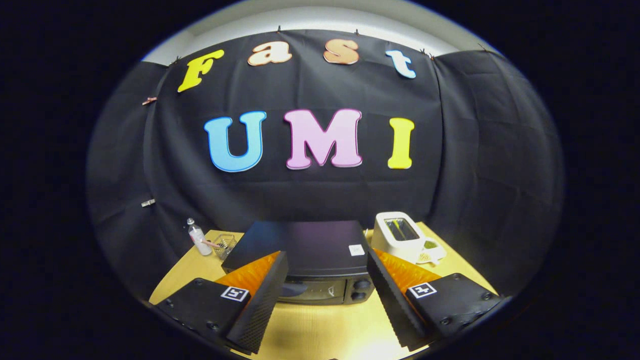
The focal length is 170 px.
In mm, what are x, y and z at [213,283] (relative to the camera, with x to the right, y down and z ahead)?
(-67, 71, 65)

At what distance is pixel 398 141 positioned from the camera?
0.788 metres

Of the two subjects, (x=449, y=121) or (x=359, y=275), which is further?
(x=449, y=121)

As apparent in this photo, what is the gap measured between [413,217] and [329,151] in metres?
0.705

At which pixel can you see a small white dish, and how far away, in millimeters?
(429, 250), 446 millimeters

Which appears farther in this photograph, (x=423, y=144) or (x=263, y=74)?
(x=423, y=144)

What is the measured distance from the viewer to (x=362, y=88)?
2.347ft

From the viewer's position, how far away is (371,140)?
2.558 feet

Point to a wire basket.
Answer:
[224, 245]

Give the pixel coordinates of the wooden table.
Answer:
[319,328]

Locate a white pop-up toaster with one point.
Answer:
(398, 232)

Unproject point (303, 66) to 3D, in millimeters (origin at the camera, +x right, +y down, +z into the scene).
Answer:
(-93, -680, 664)

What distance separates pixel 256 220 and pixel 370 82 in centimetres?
106.7

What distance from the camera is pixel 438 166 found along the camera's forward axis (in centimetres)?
84.2

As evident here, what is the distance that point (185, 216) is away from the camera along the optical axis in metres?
0.727

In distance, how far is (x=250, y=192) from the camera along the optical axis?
0.806 metres

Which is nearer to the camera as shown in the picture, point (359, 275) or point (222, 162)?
point (359, 275)

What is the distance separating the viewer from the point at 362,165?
807mm

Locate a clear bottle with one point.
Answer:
[199,237]

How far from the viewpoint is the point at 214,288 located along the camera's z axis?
60 mm

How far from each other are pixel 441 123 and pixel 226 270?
1.264 metres

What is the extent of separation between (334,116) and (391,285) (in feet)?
2.598
